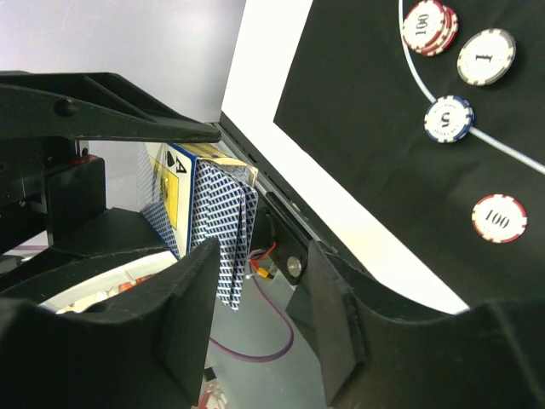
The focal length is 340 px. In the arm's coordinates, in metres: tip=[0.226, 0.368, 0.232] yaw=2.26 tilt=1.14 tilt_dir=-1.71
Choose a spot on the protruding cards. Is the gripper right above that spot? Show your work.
Protruding cards: at (226, 230)
Where the gripper would land: (264, 245)
Error right in the image ≈ -0.013 m
Error up in the image ≈ 0.006 m
Image right, in the arm's axes = (cos(yaw), sin(yaw)) = (cos(2.26), sin(2.26)) = (-0.636, 0.772)
Image up, in the arm's axes = (-sin(yaw), cos(yaw)) = (-0.772, -0.636)
Move = error right × image right + error up × image up = -0.013 × (-0.636, 0.772) + 0.006 × (-0.772, -0.636) = (0.004, -0.014) m
Target = tip + move = (0.226, 0.368) + (0.004, -0.014) = (0.230, 0.354) m
Length of the move = √(0.004² + (-0.014)²) = 0.015 m
Lined up (within 0.02 m)? 0.015 < 0.02, so yes
